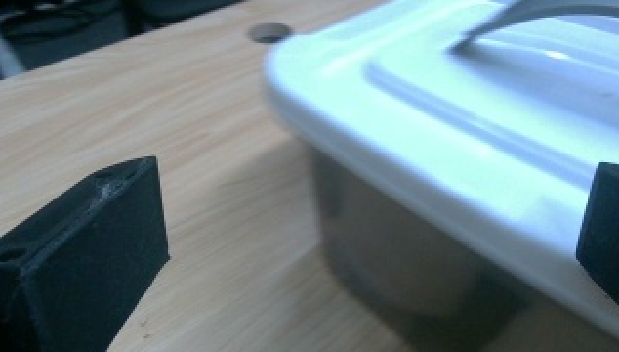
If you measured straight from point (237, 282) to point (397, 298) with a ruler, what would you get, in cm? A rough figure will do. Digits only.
9
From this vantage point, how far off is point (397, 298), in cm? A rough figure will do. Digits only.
23
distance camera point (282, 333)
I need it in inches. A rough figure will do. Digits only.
9
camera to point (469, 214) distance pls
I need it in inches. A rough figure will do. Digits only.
5
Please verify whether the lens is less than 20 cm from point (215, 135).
no
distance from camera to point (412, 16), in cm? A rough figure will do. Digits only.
22
